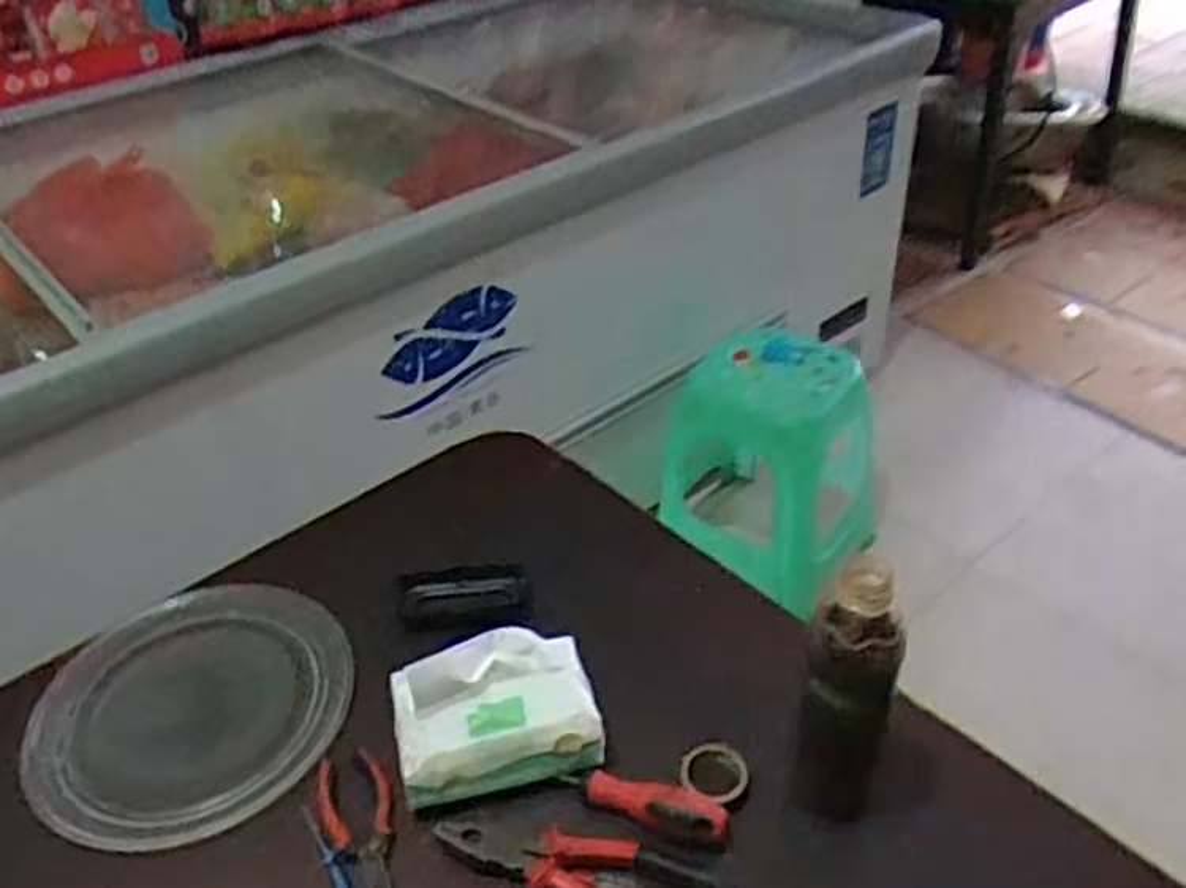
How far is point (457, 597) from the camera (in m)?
0.836
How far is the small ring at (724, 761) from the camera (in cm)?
70.3
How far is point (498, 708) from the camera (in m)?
0.673
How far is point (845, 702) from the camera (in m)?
0.620
